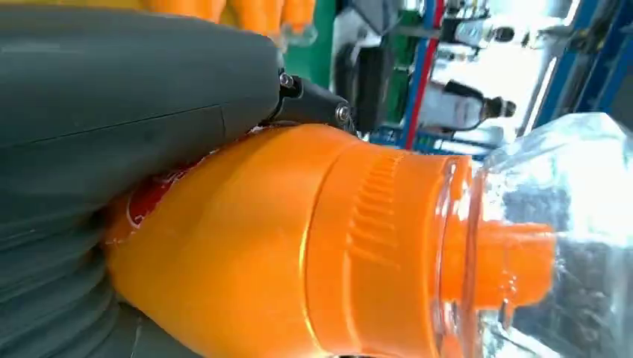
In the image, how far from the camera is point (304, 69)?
0.627 meters

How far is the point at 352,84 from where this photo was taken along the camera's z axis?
793mm

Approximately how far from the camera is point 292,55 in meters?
0.571

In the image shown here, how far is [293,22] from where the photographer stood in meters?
0.456

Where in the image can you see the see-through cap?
(555, 247)
